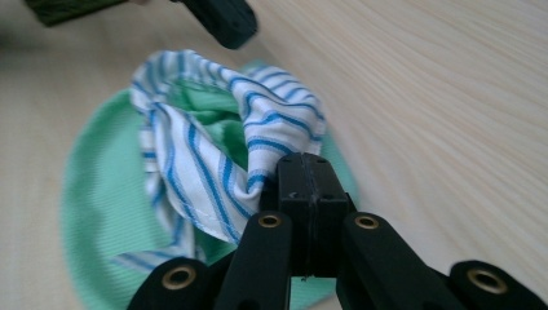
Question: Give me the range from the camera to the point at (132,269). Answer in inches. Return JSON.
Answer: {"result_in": 5.2}

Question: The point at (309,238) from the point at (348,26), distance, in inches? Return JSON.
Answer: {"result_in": 9.1}

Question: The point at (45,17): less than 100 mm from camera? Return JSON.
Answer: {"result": false}

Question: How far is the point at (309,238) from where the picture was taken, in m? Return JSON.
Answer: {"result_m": 0.074}

